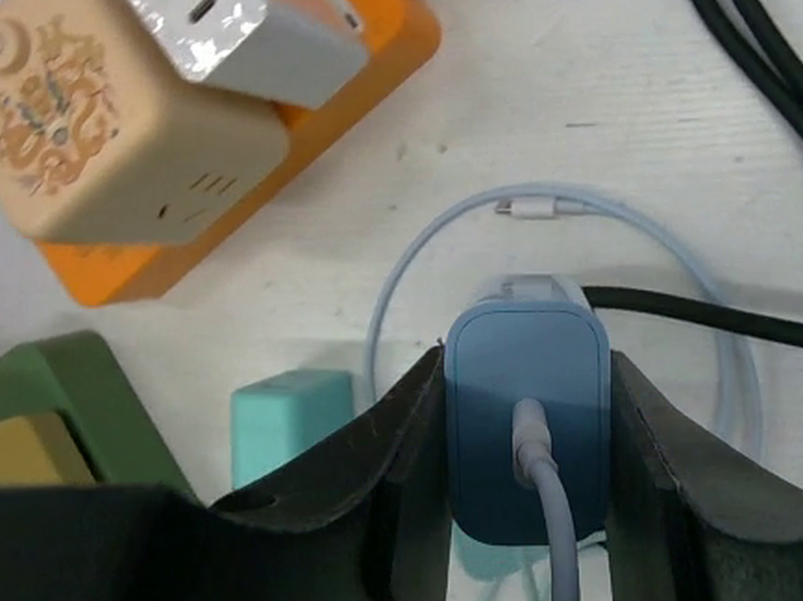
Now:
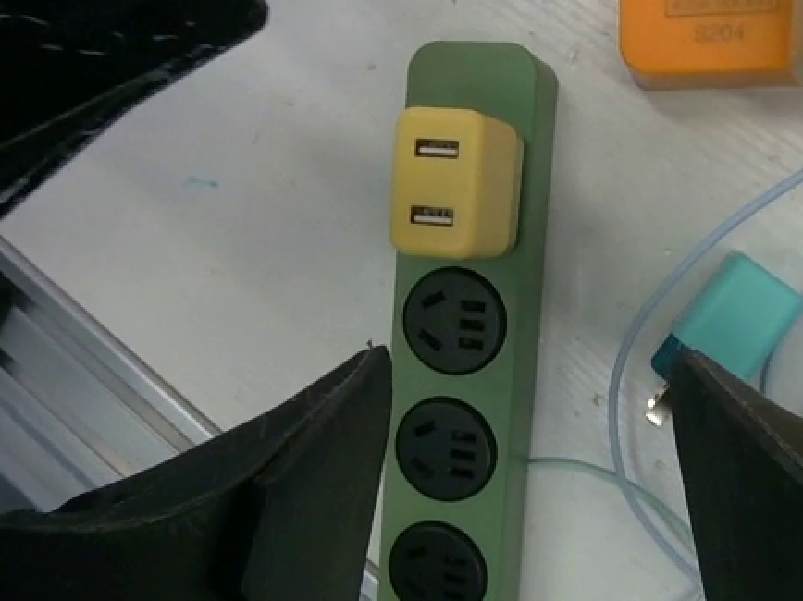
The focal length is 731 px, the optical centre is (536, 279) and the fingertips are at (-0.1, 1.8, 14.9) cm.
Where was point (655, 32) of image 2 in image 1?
[85, 271]
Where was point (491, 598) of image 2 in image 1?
out of view
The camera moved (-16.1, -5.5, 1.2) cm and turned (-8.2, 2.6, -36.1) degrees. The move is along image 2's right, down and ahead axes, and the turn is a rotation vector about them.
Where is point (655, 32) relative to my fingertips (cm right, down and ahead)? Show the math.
Match in image 1: (85, 271)
Lens distortion: small
Without the rotation = (85, 271) rotated by (8.2, -2.6, 36.1) degrees = (153, -125)
Disparity in x = 153 - 655 = -502 px
Pixels from centre = 153 - 536 = -383 px
Depth = (focal length * move right - pixels from centre * move ahead) / disparity = (731 * (-16.1) - (-383) * 1.2) / (-502) = (-11769.1 - (-459.6)) / (-502) = -11309.5 / (-502) = 22.5 cm
Right of the camera = (x - centre x) * depth / focal length = (655 - 536) * 22.5 / 731 = 3.7 cm
Down from the camera = (y - centre y) * depth / focal length = (32 - 279) * 22.5 / 731 = -7.6 cm
From the fingertips = (right, down, depth) - fingertips = (3.7, -7.6, 22.5) - (-0.1, 1.8, 14.9) = (3.8, -9.4, 7.6) cm
Would the fingertips close on that exact spot? no
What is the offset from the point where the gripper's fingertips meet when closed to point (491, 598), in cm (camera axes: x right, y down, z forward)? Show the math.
Match in image 1: out of view, so can't triangulate
Estimated depth ≈ 25.2 cm
Right of the camera = (x - centre x) * depth / focal length = (491 - 536) * 25.2 / 731 = -1.6 cm
Down from the camera = (y - centre y) * depth / focal length = (598 - 279) * 25.2 / 731 = 11.0 cm
From the fingertips = (right, down, depth) - fingertips = (-1.6, 11.0, 25.2) - (-0.1, 1.8, 14.9) = (-1.5, 9.2, 10.3) cm
Would the fingertips close on that exact spot? no
